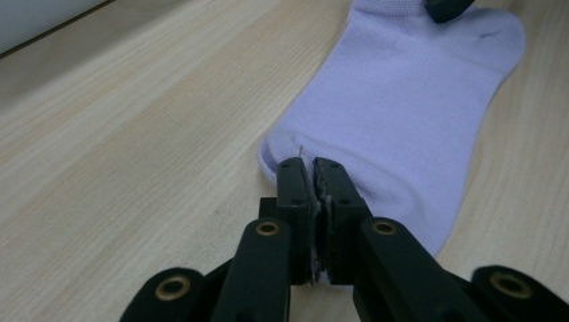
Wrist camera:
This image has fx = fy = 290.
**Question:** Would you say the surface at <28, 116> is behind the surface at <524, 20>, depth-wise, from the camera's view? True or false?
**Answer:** false

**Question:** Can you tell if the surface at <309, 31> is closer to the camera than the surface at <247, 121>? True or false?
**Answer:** false

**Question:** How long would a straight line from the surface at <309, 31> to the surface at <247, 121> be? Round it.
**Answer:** about 3in

